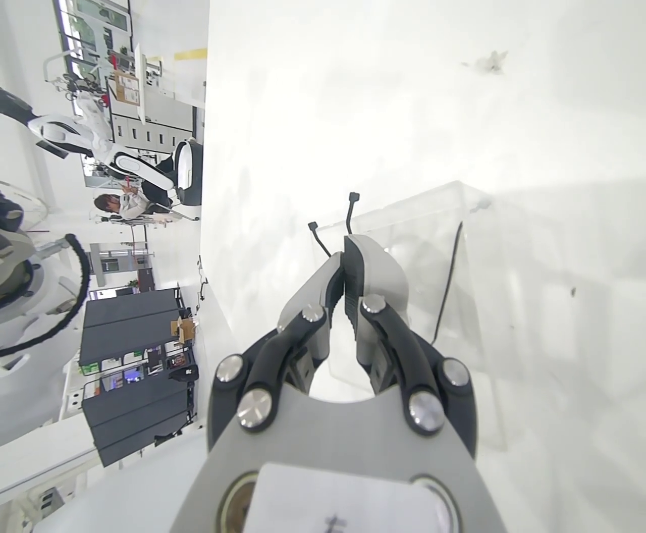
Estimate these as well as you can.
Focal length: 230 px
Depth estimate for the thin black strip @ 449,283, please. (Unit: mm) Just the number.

122

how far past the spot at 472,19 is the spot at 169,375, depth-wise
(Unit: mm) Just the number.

3925

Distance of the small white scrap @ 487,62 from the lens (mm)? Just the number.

105

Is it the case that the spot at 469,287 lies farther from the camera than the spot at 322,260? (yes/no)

No

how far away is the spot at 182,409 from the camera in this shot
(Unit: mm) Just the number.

4075

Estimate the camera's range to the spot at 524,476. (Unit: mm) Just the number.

102

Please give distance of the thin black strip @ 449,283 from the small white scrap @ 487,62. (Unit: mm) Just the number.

108

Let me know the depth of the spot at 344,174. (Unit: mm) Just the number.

175

